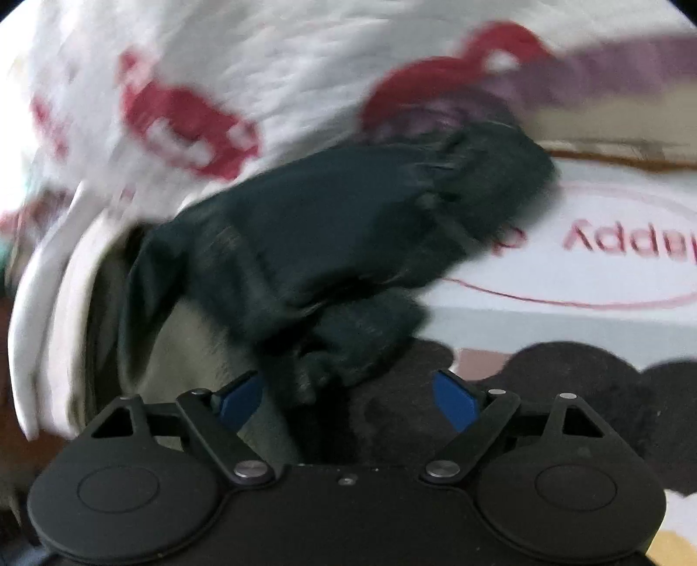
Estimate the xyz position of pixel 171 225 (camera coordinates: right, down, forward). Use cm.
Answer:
(-14.0, -6.0, 22.6)

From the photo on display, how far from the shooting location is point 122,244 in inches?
13.17

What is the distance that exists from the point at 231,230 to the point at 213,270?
0.107 ft

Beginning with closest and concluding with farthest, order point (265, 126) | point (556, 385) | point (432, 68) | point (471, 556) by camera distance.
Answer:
point (471, 556), point (556, 385), point (432, 68), point (265, 126)

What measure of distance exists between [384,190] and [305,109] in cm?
14.4

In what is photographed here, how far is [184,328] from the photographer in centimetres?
21.0

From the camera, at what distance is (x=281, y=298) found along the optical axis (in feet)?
0.700

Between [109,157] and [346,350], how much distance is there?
1.972 ft

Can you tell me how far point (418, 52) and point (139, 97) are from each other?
353mm

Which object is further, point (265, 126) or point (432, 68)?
point (265, 126)

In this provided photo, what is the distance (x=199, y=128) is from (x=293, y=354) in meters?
0.331

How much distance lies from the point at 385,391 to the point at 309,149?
0.265 metres

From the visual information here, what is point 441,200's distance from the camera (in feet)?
0.675

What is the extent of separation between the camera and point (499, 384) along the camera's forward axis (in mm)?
188

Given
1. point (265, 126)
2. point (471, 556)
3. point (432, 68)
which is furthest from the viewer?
point (265, 126)

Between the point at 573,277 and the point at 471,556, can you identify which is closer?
the point at 471,556

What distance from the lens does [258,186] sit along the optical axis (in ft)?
0.791

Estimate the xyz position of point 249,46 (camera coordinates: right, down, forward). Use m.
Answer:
(-0.090, -0.233, 0.218)

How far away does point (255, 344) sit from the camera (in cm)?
21.3

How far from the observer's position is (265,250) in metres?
0.221

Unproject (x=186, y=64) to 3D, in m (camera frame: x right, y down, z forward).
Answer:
(-0.169, -0.248, 0.240)

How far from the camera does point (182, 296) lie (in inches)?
9.34

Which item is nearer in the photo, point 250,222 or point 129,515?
point 129,515
